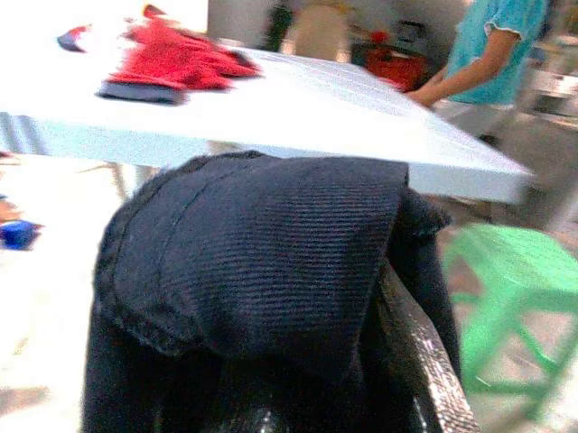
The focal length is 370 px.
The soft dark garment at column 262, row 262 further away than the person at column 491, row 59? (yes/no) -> No
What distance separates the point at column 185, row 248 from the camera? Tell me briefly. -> Roughly 2.5 inches.
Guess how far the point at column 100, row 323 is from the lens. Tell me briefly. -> It's roughly 2.7 inches from the lens.
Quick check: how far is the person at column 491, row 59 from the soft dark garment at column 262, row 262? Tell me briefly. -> I'd say 48.1 inches.
